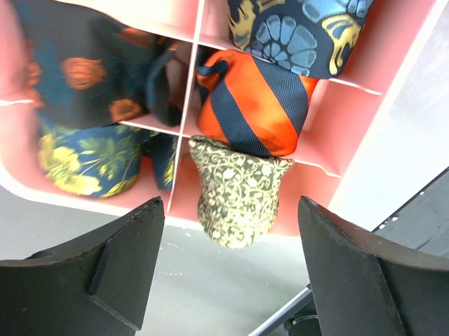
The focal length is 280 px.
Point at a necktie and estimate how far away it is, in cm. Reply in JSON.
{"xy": [255, 101], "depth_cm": 17.3}
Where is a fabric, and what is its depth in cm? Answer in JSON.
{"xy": [307, 36], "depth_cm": 15.2}
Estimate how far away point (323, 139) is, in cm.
22.6
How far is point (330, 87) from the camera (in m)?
0.229
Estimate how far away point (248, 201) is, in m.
0.180
